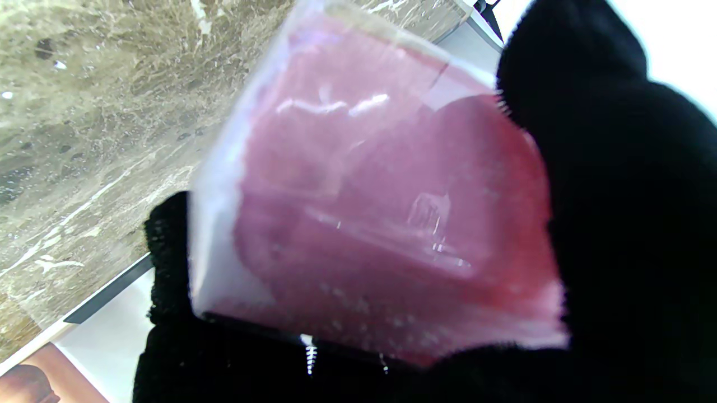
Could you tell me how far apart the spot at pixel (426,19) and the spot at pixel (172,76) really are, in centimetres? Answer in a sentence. From the spot at pixel (426,19) to the spot at pixel (172,76) it is 46.9 cm.
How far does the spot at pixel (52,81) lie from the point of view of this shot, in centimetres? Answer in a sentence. The z-distance from the camera to the spot at pixel (52,81) is 14.0 cm.
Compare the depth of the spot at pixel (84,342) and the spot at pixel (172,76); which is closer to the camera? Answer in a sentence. Of the spot at pixel (84,342) and the spot at pixel (172,76), the one in front from the camera's view is the spot at pixel (172,76).
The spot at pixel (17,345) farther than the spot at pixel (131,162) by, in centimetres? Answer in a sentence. How much farther the spot at pixel (17,345) is than the spot at pixel (131,162) from the camera: 10.0 cm.
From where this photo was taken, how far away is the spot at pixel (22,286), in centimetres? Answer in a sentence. From the lens, the spot at pixel (22,286) is about 25.4 cm away.
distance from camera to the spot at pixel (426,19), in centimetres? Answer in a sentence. Along the camera's viewing axis, the spot at pixel (426,19) is 52.1 cm out.
